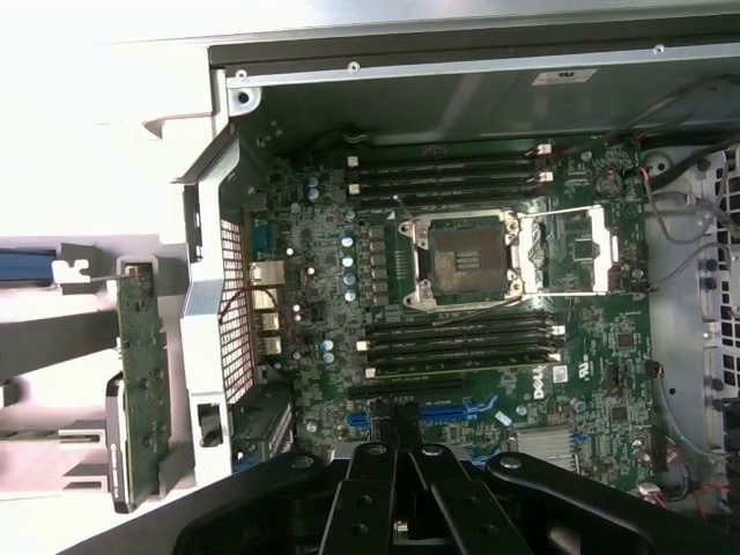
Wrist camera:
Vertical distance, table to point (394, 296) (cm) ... 1.6
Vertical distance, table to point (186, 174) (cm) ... 16.1
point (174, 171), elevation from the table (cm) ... 16.2
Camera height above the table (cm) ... 36.7
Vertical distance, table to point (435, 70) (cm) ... 16.4
